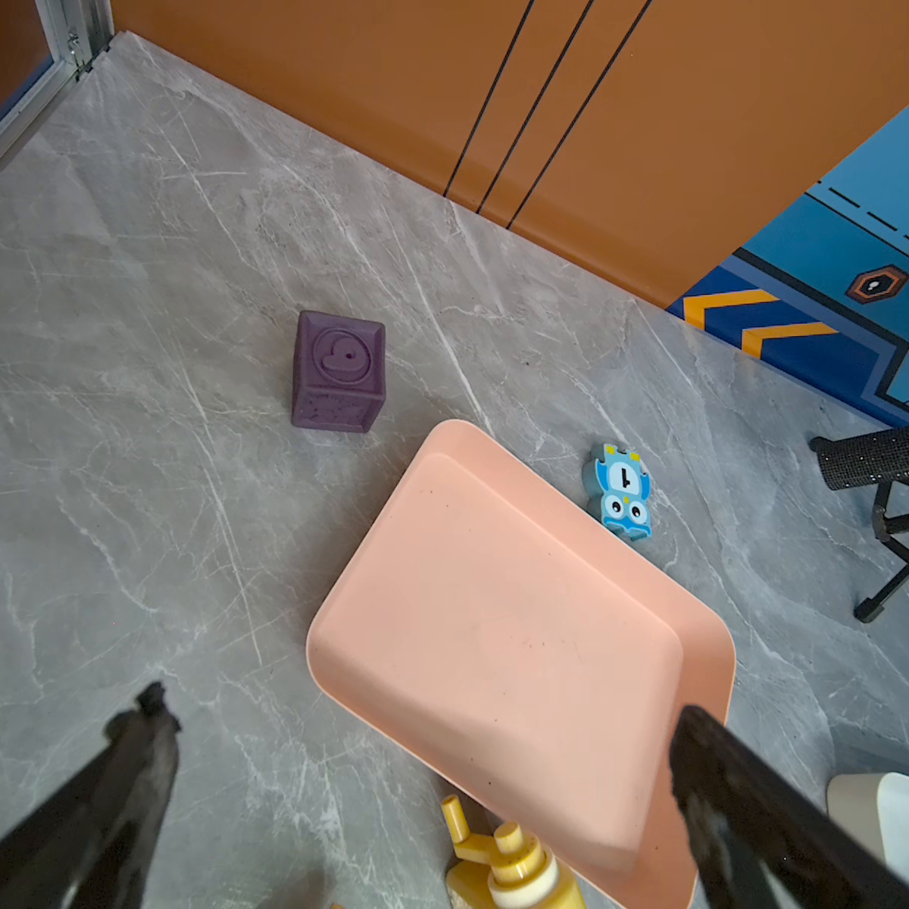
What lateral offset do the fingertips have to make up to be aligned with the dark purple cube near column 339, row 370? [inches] 2.2 in left.
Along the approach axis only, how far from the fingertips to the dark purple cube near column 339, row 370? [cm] 24.5 cm.
